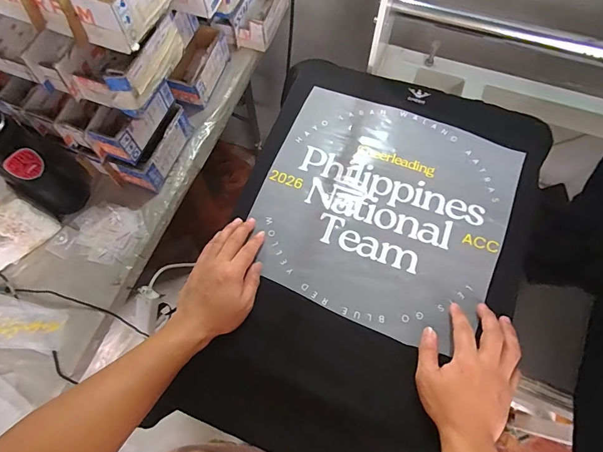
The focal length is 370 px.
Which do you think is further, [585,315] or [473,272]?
[585,315]

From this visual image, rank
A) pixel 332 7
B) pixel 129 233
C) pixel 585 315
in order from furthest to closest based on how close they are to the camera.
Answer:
pixel 332 7 > pixel 129 233 > pixel 585 315

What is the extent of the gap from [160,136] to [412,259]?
495 mm

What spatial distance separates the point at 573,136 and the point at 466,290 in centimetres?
82.7

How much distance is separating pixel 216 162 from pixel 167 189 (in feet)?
2.606

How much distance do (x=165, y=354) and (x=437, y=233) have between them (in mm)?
389

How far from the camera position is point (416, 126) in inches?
23.56

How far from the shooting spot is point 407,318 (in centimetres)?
48.6

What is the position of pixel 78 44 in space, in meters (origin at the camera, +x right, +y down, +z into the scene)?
(-0.328, -0.266, 0.526)

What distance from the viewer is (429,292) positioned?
50.2cm

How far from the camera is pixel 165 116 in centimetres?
67.7

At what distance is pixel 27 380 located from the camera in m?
0.583

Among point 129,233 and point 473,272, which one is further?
point 129,233

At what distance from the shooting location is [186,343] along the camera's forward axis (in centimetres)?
42.4

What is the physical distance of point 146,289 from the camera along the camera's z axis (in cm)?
72.2

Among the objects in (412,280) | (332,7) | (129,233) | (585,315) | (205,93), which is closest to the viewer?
(412,280)

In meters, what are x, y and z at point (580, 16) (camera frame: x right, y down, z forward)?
(0.556, -0.418, 0.762)

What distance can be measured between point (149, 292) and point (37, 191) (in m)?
0.304

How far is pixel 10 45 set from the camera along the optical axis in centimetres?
64.4

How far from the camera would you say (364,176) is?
566 millimetres

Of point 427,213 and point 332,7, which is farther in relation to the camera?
point 332,7

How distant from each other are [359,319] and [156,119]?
19.36 inches

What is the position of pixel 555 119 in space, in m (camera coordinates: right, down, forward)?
(0.532, -0.223, 0.801)
